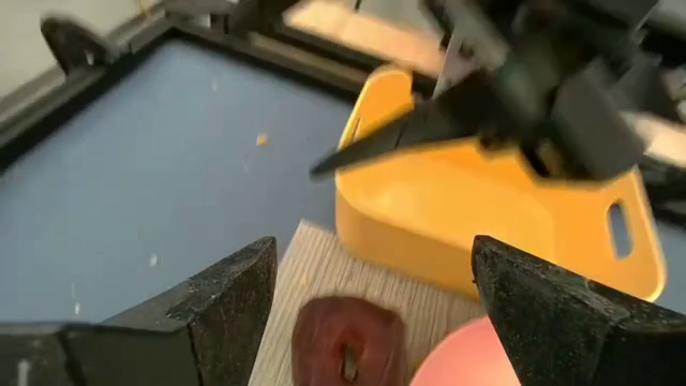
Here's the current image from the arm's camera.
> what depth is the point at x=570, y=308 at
2.6 inches
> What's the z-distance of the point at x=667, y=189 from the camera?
12.7 inches
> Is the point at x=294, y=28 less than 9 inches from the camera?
no
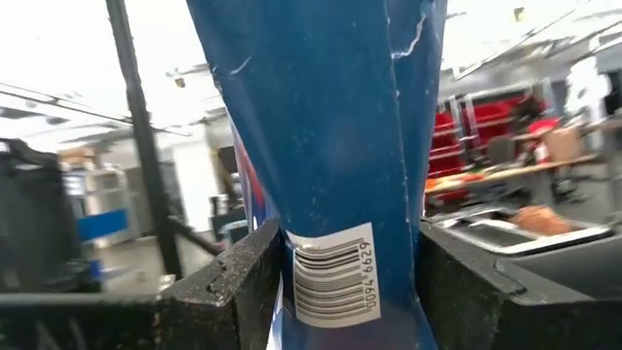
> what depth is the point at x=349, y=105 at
3.0 inches
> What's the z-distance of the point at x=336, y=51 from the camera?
2.9 inches
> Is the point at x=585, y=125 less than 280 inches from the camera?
yes
